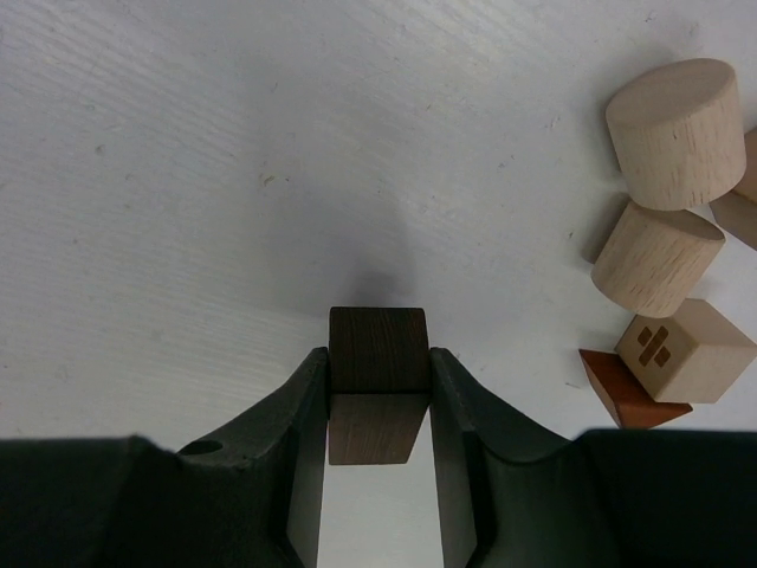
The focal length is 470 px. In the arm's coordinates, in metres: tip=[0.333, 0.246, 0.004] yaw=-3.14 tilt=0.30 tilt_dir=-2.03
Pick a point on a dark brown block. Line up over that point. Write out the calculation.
Dark brown block: at (377, 381)
Going straight down, the gripper lands at: (383, 347)
Error right in the image ~ -0.005 m
Error up in the image ~ 0.007 m (measured parallel to the ground, though from here the point appears below the landing spot)
Image right, in the arm's axes = (cos(yaw), sin(yaw)) = (cos(-3.14), sin(-3.14)) = (-1.000, -0.002)
Image up, in the arm's axes = (-sin(yaw), cos(yaw)) = (0.002, -1.000)
Move = error right * image right + error up * image up = -0.005 * (-1.000, -0.002) + 0.007 * (0.002, -1.000) = (0.005, -0.007) m
New position = tip + move = (0.333, 0.246) + (0.005, -0.007) = (0.338, 0.239) m
Length of the move = sqrt(0.005**2 + (-0.007)**2) = 0.009 m
Lined up before moving (within 0.02 m)? 0.009 < 0.02, so yes
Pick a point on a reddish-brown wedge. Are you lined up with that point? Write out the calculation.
Reddish-brown wedge: at (625, 391)
Going straight down, the gripper lands at: (383, 347)
Error right in the image ~ 0.094 m
Error up in the image ~ -0.034 m
Image right, in the arm's axes = (cos(yaw), sin(yaw)) = (cos(-3.14), sin(-3.14)) = (-1.000, -0.002)
Image up, in the arm's axes = (-sin(yaw), cos(yaw)) = (0.002, -1.000)
Move = error right * image right + error up * image up = 0.094 * (-1.000, -0.002) + (-0.034) * (0.002, -1.000) = (-0.094, 0.034) m
New position = tip + move = (0.333, 0.246) + (-0.094, 0.034) = (0.239, 0.280) m
Length of the move = sqrt((-0.094)**2 + 0.034**2) = 0.100 m
Lined up (within 0.02 m)? 0.100 >= 0.02, so no
